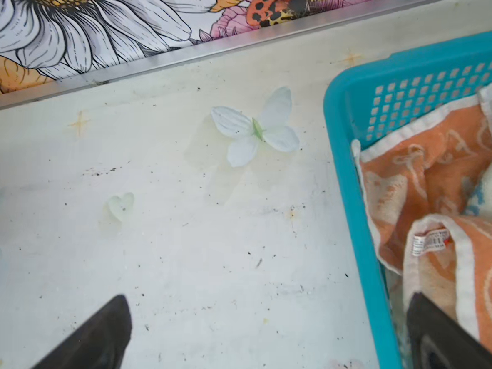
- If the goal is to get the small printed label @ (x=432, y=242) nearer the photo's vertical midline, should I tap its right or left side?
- Right.
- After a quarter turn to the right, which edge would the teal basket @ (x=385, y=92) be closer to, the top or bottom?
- Bottom.
